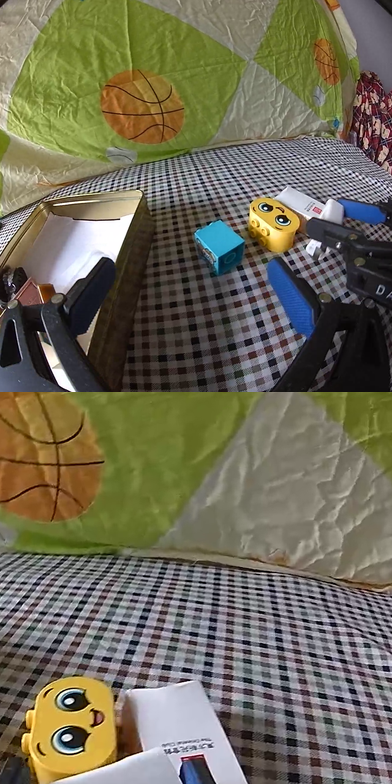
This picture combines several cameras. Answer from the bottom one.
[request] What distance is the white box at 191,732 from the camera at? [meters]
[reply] Around 0.164 meters.
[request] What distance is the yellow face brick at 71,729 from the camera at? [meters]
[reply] Around 0.149 meters.
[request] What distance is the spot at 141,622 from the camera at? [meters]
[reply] Around 0.298 meters.
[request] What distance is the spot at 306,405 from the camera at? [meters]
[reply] Around 0.331 meters.
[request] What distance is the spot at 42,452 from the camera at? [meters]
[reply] Around 0.334 meters.
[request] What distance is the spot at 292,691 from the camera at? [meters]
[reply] Around 0.242 meters.
